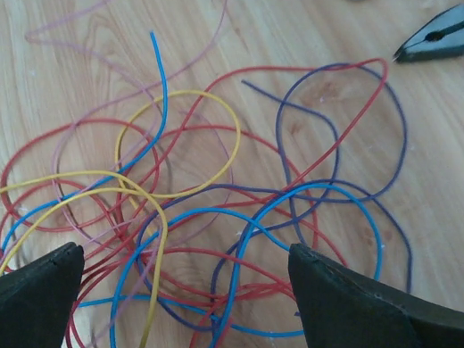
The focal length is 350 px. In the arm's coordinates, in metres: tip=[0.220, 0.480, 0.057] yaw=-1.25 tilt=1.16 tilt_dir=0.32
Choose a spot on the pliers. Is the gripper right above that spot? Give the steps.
Pliers: at (448, 36)
Going straight down, the gripper lands at: (173, 262)
Offset right in the image ≈ 0.162 m
Offset up in the image ≈ 0.133 m
Image right, in the arm's axes = (cos(yaw), sin(yaw)) = (cos(-1.25), sin(-1.25)) = (0.315, -0.949)
Image up, in the arm's axes = (-sin(yaw), cos(yaw)) = (0.949, 0.315)
Move = offset right × image right + offset up × image up = 0.162 × (0.315, -0.949) + 0.133 × (0.949, 0.315) = (0.177, -0.112) m
Goal = tip + move = (0.220, 0.480) + (0.177, -0.112) = (0.397, 0.368) m
Length of the move = √(0.177² + (-0.112)²) = 0.209 m
Lined up (within 0.02 m)? 0.209 ≥ 0.02, so no
